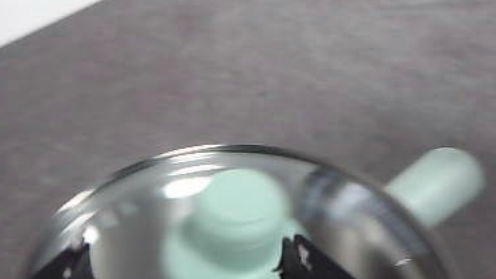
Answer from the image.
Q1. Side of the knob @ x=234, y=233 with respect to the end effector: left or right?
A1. Right.

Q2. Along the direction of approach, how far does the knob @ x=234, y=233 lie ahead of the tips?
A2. About 6.1 cm.

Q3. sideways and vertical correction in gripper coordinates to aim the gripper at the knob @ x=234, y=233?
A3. 1.4 cm to the right; 3.2 cm down.

